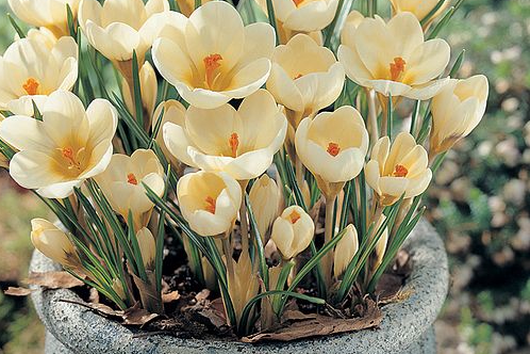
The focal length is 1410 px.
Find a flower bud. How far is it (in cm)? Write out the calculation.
Pixel: (265, 204)
Edge pixels: (264, 243), (265, 174)
Span in pixels = sqrt((265 - 264)^2 + (243 - 174)^2) = 69 px
Physical span ≈ 3.0 cm
Distance from the camera = focal length * physical span / span in pixels = 1410 * 3.0 / 69 = 61.3 cm
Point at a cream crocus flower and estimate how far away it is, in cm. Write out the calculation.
Pixel: (230, 137)
Edge pixels: (167, 146), (285, 129)
Span in pixels = sqrt((285 - 167)^2 + (146 - 129)^2) = 119 px
Physical span ≈ 4.9 cm
Distance from the camera = focal length * physical span / span in pixels = 1410 * 4.9 / 119 = 58.1 cm
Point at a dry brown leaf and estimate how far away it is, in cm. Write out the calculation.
Pixel: (318, 325)
Edge pixels: (242, 339), (382, 315)
Span in pixels = sqrt((382 - 242)^2 + (339 - 315)^2) = 142 px
Physical span ≈ 6.2 cm
Distance from the camera = focal length * physical span / span in pixels = 1410 * 6.2 / 142 = 61.6 cm
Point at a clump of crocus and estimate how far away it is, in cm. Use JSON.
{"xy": [226, 121], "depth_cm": 58.4}
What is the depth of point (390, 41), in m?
0.604
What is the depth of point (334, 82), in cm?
58.4
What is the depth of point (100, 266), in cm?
62.9
